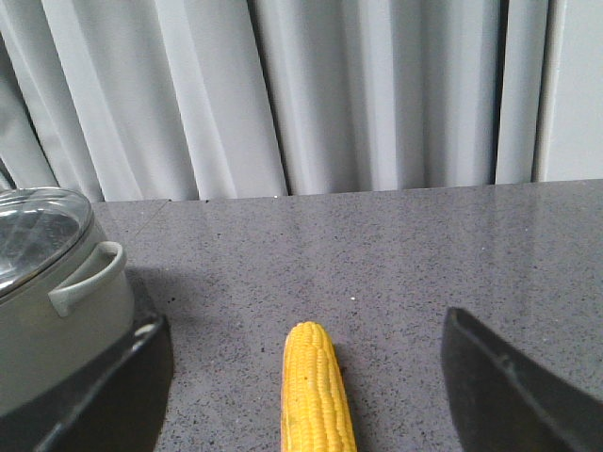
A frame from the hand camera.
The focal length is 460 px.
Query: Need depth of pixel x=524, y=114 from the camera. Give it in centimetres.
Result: In camera coordinates, pixel x=524, y=114 has a depth of 61.7cm.
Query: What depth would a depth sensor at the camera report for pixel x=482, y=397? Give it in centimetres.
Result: The estimated depth of pixel x=482, y=397 from the camera is 9.1cm.
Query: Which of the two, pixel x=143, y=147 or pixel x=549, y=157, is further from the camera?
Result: Between pixel x=143, y=147 and pixel x=549, y=157, the greater distance from the camera belongs to pixel x=143, y=147.
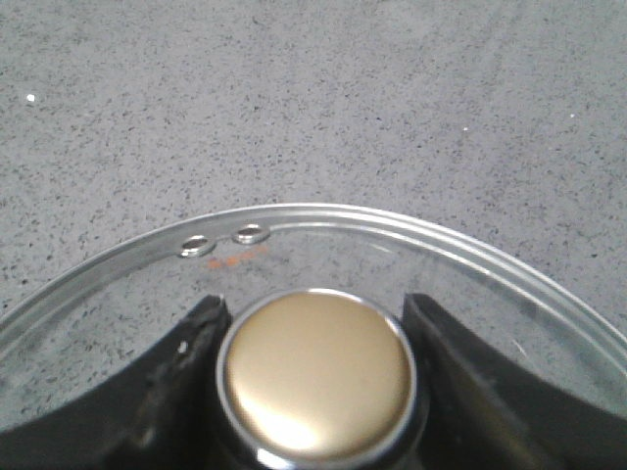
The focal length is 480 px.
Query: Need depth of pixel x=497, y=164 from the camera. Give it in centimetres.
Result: In camera coordinates, pixel x=497, y=164 has a depth of 28.2cm.
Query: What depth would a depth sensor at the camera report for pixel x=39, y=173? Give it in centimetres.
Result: The estimated depth of pixel x=39, y=173 from the camera is 24.2cm.
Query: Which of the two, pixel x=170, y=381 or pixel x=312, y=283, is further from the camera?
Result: Between pixel x=170, y=381 and pixel x=312, y=283, the greater distance from the camera belongs to pixel x=312, y=283.
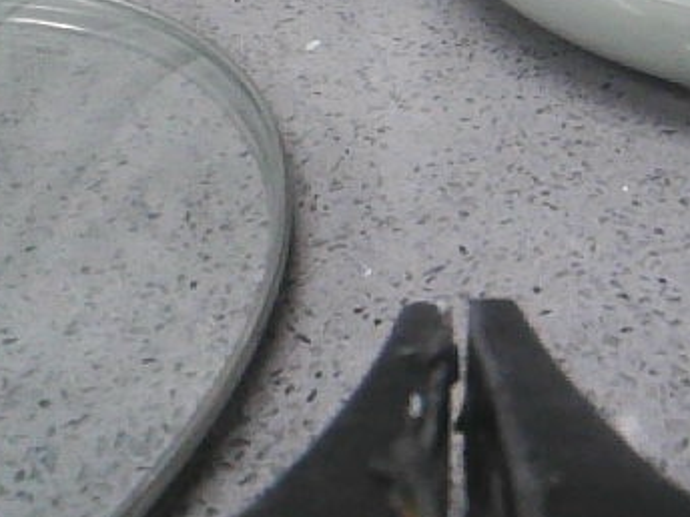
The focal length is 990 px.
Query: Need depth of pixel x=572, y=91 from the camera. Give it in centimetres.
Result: In camera coordinates, pixel x=572, y=91 has a depth of 25.0cm.
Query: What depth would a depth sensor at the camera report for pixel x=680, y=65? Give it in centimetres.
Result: The estimated depth of pixel x=680, y=65 from the camera is 21.7cm.
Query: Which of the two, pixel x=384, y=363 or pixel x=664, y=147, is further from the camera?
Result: Between pixel x=384, y=363 and pixel x=664, y=147, the greater distance from the camera belongs to pixel x=664, y=147.
